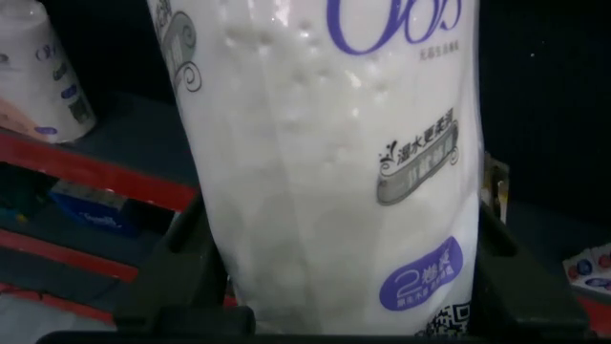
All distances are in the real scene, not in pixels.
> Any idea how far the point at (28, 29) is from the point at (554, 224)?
The vector from the point at (28, 29) to the point at (554, 224) has a length of 701mm.
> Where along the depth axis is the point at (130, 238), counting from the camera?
From the lens, the point at (130, 238) is about 765mm away.
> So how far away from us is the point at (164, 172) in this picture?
The depth of the point at (164, 172) is 411mm.
